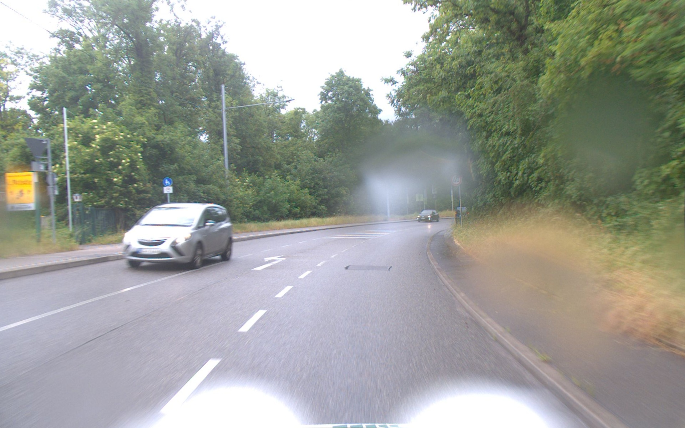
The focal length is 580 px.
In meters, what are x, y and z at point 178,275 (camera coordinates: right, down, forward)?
(-4.12, 1.50, 13.98)

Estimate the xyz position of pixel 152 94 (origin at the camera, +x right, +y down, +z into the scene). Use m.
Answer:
(-12.90, -7.31, 38.01)

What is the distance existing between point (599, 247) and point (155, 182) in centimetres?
2697

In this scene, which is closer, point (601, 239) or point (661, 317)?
point (661, 317)

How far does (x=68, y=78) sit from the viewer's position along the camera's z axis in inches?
1633

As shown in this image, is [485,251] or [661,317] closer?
[661,317]

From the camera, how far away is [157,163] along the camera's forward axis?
1272 inches

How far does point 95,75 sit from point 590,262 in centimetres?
3777

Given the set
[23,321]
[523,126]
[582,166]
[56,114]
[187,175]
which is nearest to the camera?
[23,321]

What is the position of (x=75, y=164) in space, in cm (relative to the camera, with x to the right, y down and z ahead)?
(-1353, -220, 2858)

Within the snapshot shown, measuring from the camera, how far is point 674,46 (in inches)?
313

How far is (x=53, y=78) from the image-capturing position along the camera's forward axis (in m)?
40.3

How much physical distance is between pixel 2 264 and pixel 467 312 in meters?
12.4

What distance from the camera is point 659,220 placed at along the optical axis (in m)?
8.90

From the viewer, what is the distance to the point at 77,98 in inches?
1682

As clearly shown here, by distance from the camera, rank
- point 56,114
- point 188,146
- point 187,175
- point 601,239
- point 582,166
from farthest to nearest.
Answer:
point 56,114 > point 188,146 > point 187,175 > point 582,166 > point 601,239

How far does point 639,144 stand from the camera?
977 cm

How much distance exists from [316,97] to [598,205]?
212 ft

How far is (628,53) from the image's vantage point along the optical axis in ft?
25.6

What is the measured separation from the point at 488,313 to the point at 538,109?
5.91m

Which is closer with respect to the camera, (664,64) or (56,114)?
(664,64)

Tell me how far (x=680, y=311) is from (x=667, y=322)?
0.66 feet

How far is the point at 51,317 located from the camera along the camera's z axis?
8022mm
